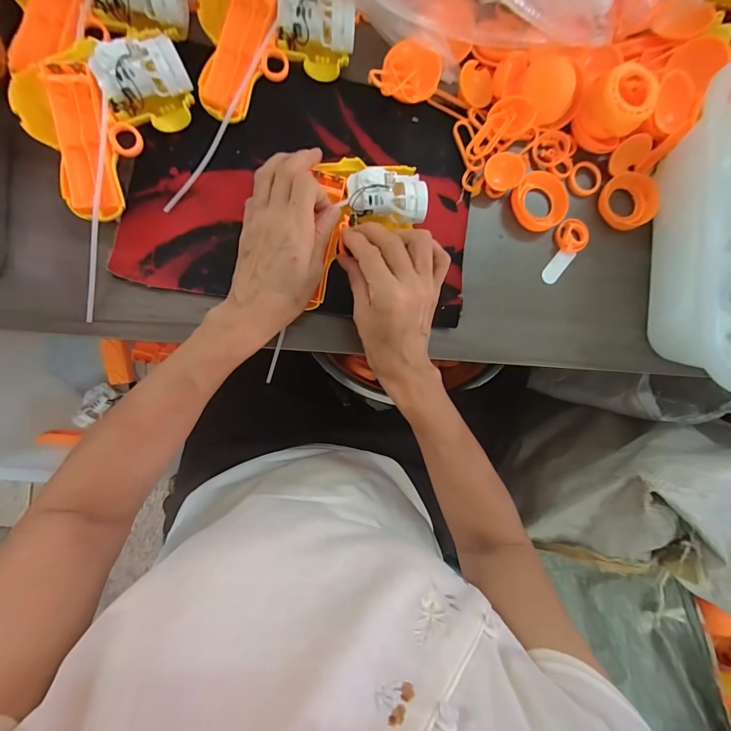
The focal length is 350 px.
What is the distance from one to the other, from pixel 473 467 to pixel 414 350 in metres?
0.12

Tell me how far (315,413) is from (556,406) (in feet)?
1.40

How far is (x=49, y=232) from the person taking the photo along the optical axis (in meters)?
0.32

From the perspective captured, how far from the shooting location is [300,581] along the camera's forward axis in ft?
0.68

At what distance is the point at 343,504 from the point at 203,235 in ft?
0.92

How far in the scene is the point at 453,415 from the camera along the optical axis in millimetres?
319

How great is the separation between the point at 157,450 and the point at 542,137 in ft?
1.54

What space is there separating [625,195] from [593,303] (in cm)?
12.9

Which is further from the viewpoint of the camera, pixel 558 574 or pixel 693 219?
pixel 558 574

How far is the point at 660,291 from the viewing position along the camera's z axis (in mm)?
357

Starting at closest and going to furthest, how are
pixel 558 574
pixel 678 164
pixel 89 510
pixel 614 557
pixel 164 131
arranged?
pixel 89 510 → pixel 164 131 → pixel 678 164 → pixel 614 557 → pixel 558 574

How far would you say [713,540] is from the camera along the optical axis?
304 millimetres

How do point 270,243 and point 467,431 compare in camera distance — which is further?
point 467,431

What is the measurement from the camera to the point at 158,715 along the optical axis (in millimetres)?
143

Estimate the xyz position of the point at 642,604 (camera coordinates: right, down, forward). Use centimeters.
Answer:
(34.1, 29.3, 42.7)

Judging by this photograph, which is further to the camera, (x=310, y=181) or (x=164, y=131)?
(x=164, y=131)

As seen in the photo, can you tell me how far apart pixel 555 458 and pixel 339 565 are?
0.39m

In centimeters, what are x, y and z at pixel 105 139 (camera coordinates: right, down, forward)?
(-21.3, -18.5, 28.4)

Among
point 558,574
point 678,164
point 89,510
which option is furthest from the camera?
point 558,574

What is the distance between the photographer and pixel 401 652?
0.600ft

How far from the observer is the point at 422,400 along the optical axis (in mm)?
296

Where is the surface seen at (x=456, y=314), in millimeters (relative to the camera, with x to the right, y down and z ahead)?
(90, -50, 340)

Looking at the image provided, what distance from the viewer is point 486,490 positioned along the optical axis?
1.037 ft
